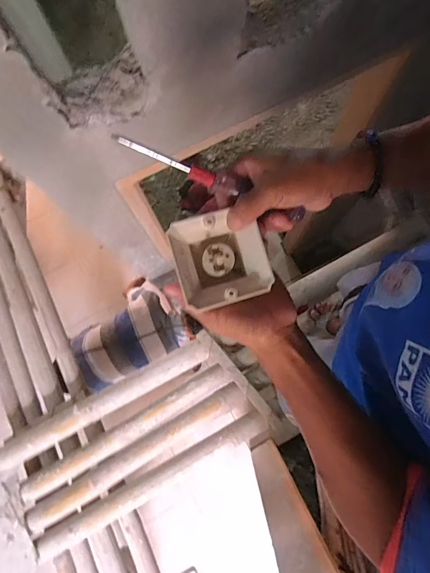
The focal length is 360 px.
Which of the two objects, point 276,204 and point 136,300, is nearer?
point 276,204

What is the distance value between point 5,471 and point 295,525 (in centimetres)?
110.9

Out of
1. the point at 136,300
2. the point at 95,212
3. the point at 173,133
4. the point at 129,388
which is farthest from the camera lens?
the point at 136,300

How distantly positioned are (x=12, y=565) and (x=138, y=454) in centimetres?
53.5

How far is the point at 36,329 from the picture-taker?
5.354ft

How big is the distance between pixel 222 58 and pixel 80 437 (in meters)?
1.341

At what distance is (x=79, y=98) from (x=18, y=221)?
52.31 inches

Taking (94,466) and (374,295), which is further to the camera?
(94,466)

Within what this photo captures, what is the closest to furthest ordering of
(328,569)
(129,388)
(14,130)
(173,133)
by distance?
(14,130), (173,133), (328,569), (129,388)

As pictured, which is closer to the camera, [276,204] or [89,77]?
[276,204]

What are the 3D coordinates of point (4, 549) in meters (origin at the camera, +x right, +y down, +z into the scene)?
(-0.706, 0.878, 1.302)

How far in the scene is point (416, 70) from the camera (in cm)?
133.6

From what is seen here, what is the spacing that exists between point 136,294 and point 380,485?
1758 millimetres

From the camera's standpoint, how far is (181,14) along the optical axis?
1.729 ft

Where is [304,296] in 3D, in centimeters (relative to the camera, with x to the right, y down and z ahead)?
(34.6, 3.3, 140.3)

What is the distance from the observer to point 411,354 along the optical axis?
0.312 m

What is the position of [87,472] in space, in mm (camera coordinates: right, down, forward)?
(-469, 678, 1398)

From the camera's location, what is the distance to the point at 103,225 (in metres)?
1.013

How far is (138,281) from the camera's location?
2226 millimetres

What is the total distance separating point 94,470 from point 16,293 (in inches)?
32.32

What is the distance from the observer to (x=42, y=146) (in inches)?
24.60

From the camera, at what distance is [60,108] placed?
58.3 centimetres

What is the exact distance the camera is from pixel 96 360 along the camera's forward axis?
72.39 inches
